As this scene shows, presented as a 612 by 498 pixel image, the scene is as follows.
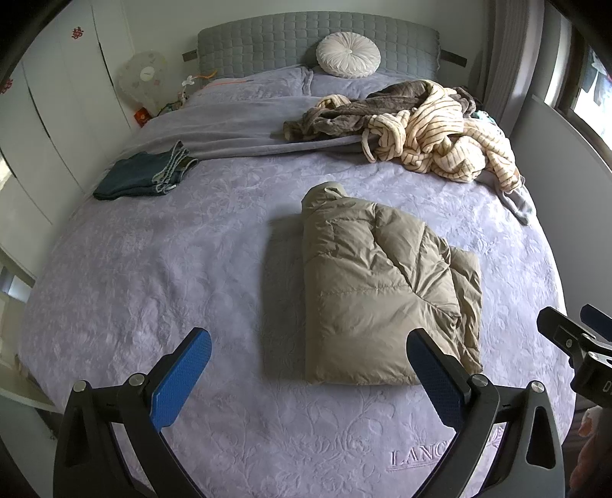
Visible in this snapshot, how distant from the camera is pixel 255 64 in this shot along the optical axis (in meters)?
1.125

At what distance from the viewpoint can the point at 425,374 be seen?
0.088m

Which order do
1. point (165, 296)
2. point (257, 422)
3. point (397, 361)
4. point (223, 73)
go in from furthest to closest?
point (223, 73)
point (165, 296)
point (257, 422)
point (397, 361)

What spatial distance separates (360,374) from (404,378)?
0.191ft

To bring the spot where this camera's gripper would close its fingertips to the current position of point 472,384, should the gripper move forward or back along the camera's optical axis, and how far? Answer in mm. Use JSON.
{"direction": "back", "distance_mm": 67}

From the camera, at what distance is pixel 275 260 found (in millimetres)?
474

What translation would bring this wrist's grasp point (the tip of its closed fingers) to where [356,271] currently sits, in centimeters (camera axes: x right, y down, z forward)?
(7.0, -2.1, 19.9)

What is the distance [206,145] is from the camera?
713mm

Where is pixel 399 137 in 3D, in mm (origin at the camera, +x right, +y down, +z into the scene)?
(240, -323, 521)

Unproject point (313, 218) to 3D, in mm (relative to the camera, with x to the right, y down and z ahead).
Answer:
(11, -75, 413)

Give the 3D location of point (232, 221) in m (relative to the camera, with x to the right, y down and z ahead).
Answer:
(-0.176, -0.094, 0.532)

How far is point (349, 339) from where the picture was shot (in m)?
0.285

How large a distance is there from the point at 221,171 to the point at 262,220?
268 millimetres

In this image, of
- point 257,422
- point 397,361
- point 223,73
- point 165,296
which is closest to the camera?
point 397,361

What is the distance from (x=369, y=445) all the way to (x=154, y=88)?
7.803ft

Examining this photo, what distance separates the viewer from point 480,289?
0.319 metres

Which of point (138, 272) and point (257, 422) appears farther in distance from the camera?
point (138, 272)

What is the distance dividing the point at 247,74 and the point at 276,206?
1339 millimetres

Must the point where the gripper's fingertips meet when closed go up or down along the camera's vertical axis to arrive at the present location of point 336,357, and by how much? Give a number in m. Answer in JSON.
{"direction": "down", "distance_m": 0.086}

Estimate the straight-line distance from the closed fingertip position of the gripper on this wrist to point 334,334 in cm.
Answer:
17.9

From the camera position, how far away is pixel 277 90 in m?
1.012

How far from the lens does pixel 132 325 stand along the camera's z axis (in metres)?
0.391

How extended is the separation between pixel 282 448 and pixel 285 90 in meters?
1.399

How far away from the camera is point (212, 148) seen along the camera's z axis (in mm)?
708

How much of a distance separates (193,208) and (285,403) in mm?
505

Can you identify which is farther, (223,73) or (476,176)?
(223,73)

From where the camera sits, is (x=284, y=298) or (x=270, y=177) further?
(x=270, y=177)
